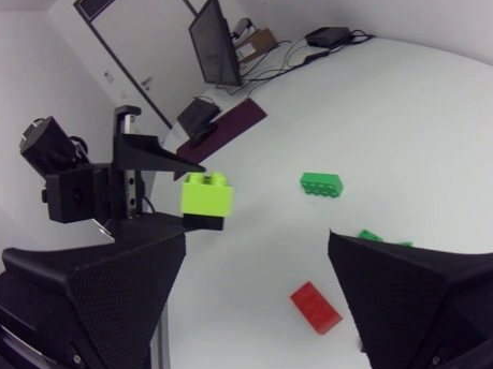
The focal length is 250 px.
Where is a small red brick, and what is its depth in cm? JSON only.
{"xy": [316, 308], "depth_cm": 24.1}
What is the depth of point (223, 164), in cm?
63.7
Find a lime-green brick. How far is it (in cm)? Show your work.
Location: (206, 190)
Opposite edges: (181, 191), (232, 196)
Apparent size = √((232 - 181)² + (196 - 191)²) = 51 px
Physical size ≈ 3.1 cm
Depth = focal length · physical size / apparent size = 250 · 3.1 / 51 = 15.2 cm
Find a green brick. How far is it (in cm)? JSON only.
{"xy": [320, 183], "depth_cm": 36.3}
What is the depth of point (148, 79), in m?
2.45
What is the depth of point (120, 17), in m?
1.96
